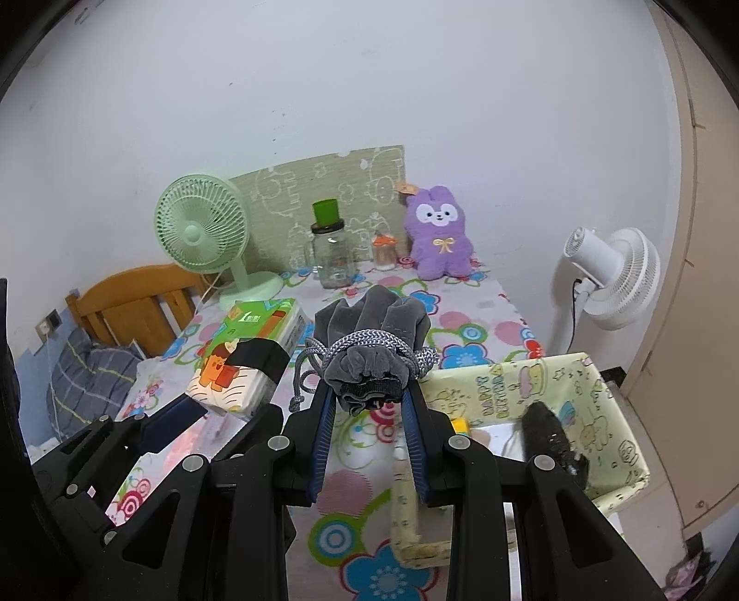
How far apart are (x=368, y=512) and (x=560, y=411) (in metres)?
0.224

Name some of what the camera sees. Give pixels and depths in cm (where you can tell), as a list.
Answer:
- pack [250, 358]: 13.2 cm
- white fan [614, 278]
- small jar [384, 252]: 62.7 cm
- yellow fabric basket [596, 402]: 18.5 cm
- purple plush bunny [439, 241]: 55.6 cm
- grey velvet drawstring pouch [372, 340]: 11.2 cm

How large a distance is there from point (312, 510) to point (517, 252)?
2.480 feet

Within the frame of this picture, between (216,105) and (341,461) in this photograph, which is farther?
(216,105)

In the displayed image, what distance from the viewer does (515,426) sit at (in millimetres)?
259

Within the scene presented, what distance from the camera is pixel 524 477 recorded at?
0.063 meters

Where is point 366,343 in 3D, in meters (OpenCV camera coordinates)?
(0.000, 0.010, 0.112)

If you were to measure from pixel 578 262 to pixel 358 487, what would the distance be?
668 millimetres

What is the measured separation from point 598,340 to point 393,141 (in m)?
1.039

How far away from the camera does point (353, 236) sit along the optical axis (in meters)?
0.692

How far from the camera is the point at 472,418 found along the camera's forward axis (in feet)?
0.848

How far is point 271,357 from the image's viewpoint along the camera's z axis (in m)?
0.135

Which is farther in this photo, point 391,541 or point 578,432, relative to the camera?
point 578,432

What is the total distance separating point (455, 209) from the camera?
0.572 meters

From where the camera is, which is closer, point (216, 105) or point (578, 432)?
point (578, 432)

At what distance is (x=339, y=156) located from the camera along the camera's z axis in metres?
0.582

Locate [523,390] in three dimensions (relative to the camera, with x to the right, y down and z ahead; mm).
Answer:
(150, 71, 238)

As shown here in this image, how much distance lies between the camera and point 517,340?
391 millimetres
